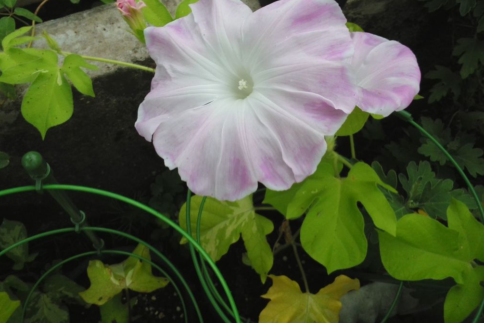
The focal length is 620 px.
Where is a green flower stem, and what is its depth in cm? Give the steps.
Pixel: (112, 62)
Edges: (62, 51), (154, 70)
Apparent span = √((154 - 62)² + (70 - 51)²) = 94 px
Physical span ≈ 5.4 cm
Depth = focal length × physical span / apparent span = 620 × 5.4 / 94 = 35.6 cm
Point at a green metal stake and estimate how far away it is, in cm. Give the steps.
Pixel: (57, 195)
Edges: (25, 153), (101, 248)
Apparent span = √((101 - 25)² + (248 - 153)²) = 122 px
Physical span ≈ 6.7 cm
Depth = focal length × physical span / apparent span = 620 × 6.7 / 122 = 34.0 cm
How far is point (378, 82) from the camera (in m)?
0.297
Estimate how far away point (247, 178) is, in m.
0.275
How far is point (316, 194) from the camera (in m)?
0.325
